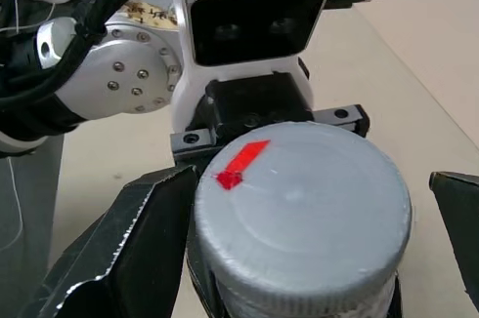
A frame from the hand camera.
Edge to edge, the lid seen at x=299, y=207 spans 4.6 cm.
